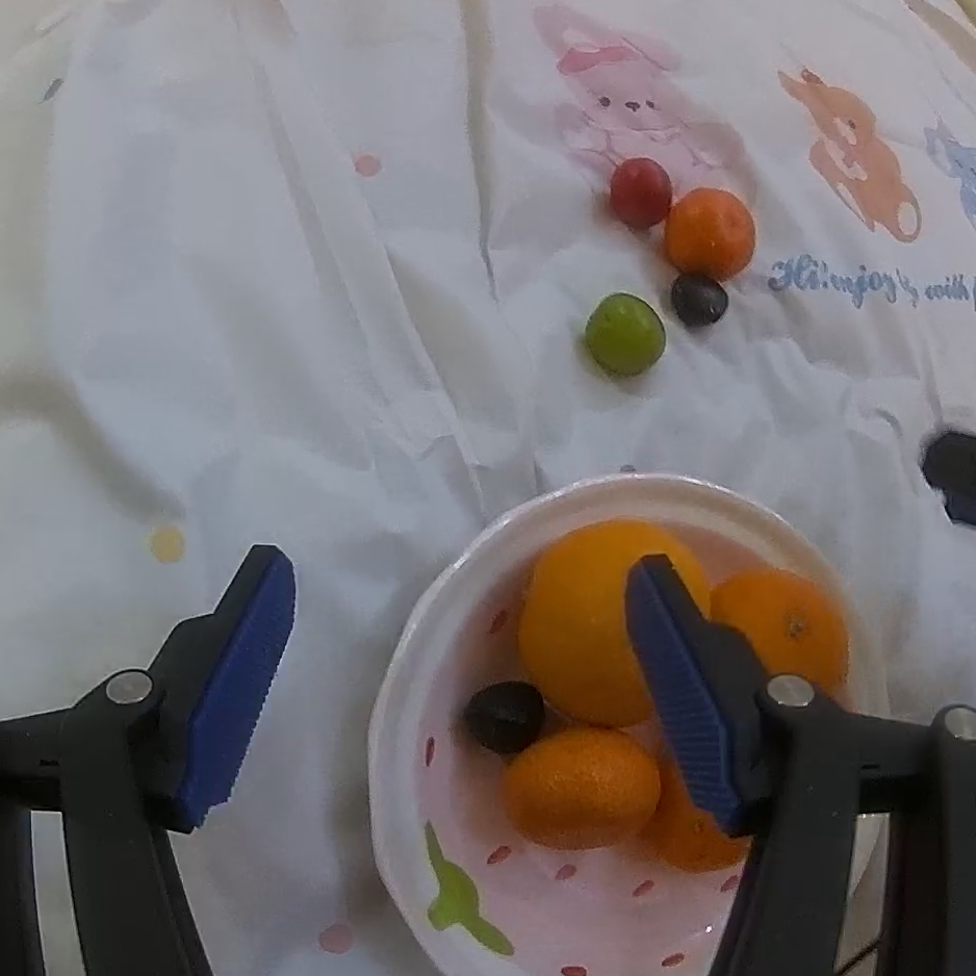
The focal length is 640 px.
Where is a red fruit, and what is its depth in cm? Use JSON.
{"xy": [641, 189], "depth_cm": 27.3}
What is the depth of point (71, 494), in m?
0.158
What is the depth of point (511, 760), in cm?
17.7
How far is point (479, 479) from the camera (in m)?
0.207
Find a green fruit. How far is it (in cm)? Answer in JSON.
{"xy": [623, 330], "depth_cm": 23.6}
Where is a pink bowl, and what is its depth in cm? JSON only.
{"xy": [589, 945], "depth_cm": 14.7}
